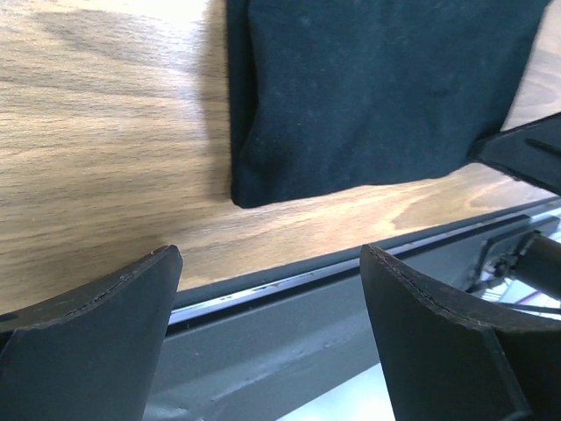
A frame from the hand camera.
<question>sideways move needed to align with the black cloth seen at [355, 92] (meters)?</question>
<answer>0.039 right</answer>
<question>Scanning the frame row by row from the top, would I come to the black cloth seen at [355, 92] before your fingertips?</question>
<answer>yes</answer>
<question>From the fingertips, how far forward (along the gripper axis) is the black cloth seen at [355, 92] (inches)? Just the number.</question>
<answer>2.3</answer>
